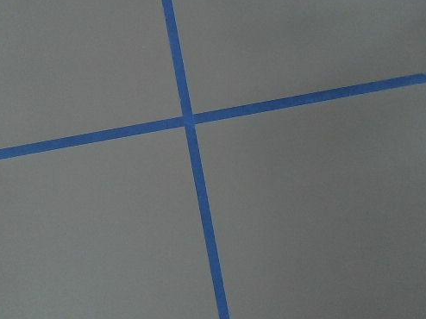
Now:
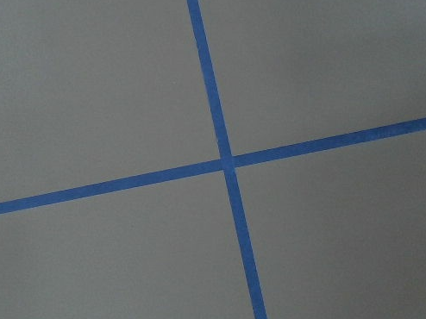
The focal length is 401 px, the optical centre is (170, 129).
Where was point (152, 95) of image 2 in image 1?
[123, 58]
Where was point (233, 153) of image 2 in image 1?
[193, 112]
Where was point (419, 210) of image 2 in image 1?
[344, 162]
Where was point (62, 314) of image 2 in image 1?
[38, 252]
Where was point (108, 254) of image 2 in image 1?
[80, 199]
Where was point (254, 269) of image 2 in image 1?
[208, 211]
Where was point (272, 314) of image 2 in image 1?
[222, 248]
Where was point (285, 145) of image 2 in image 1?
[238, 105]
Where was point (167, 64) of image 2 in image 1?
[137, 30]
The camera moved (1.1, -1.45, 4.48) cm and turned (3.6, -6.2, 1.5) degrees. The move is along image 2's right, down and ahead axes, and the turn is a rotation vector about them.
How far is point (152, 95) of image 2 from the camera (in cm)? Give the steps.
Same point in image 1: (123, 58)
Lens distortion: small
Corrected for the turn = (123, 58) rotated by (-3.6, 6.2, -1.5) degrees = (165, 85)
Shift in x = 165 − 152 = 13 px
Pixels from centre = 165 − 170 = -5 px
Depth = (focal length × move right − pixels from centre × move ahead) / shift = (401 × 1.1 − (-5) × 4.48) / 13 = (441.1 − (-22.4)) / 13 = 463.5 / 13 = 35.7 cm
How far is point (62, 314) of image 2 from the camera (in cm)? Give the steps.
Same point in image 1: (38, 252)
Lens distortion: small
Corrected for the turn = (38, 252) rotated by (-3.6, 6.2, -1.5) degrees = (86, 279)
Shift in y = 279 − 314 = -35 px
Pixels from centre = 279 − 129 = 150 px
Depth = (focal length × move down − pixels from centre × move ahead) / shift = (401 × (-1.45) − 150 × 4.48) / (-35) = (-581.45 − 672) / (-35) = -1253.45 / (-35) = 35.8 cm
